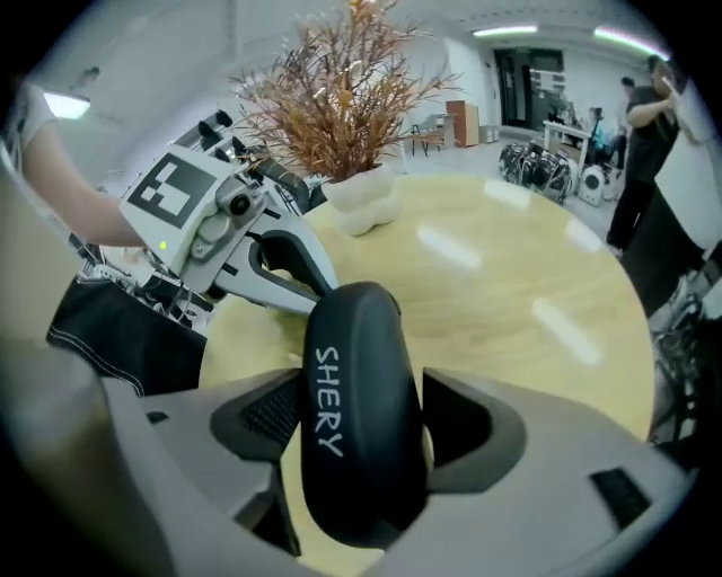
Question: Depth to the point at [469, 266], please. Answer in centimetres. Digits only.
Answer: 15.6

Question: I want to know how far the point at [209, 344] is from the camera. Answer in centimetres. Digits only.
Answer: 19.6

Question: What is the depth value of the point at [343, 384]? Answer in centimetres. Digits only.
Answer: 8.0

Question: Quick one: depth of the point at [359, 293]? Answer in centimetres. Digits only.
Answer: 11.3

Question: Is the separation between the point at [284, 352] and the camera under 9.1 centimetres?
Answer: No.

